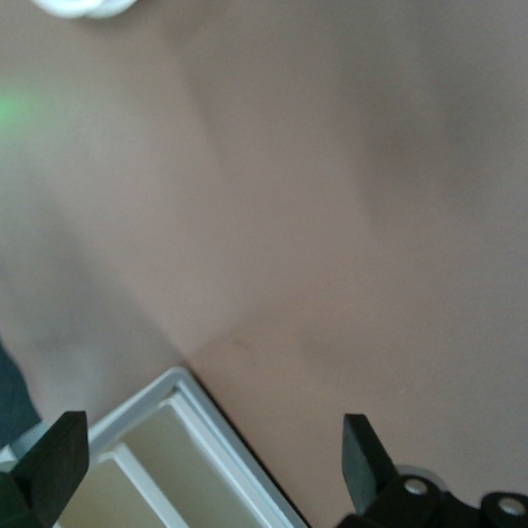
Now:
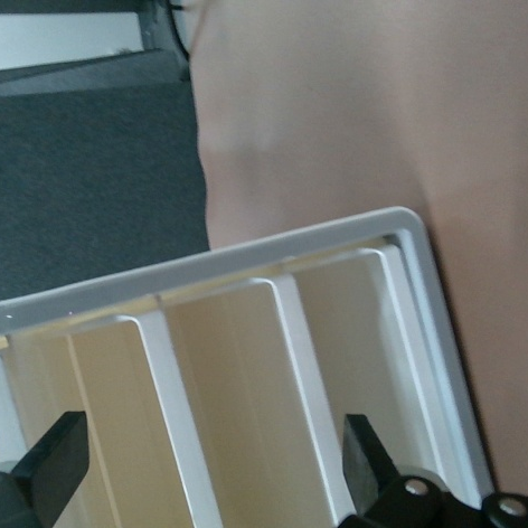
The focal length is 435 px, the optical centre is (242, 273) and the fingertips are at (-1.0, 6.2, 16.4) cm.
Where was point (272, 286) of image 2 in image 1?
[114, 456]
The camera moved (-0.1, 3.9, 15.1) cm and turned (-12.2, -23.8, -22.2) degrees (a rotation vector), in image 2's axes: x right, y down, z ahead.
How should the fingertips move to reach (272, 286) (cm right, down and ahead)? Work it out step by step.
Same point in image 1: (114, 456)
Lens distortion: small
Without the rotation = (114, 456) rotated by (12.2, 23.8, 22.2) degrees = (260, 327)
Disparity in y = 327 − 286 = 41 px
Pixels from centre = 327 − 273 = 54 px
Depth = (focal length × move down − pixels from centre × move ahead) ÷ disparity = (435 × 3.9 − 54 × 15.1) ÷ 41 = (1696.5 − 815.4) ÷ 41 = 881.1 ÷ 41 = 21.5 cm
Right of the camera = (x − centre x) × depth ÷ focal length = (272 − 242) × 21.5 ÷ 435 = 1.5 cm
Down from the camera = (y − centre y) × depth ÷ focal length = (286 − 273) × 21.5 ÷ 435 = 0.6 cm
Offset = (right, down, depth) − fingertips = (1.5, 0.6, 21.5) − (-1.0, 6.2, 16.4) = (2.5, -5.6, 5.1) cm
Would closing now pinch that exact spot? no
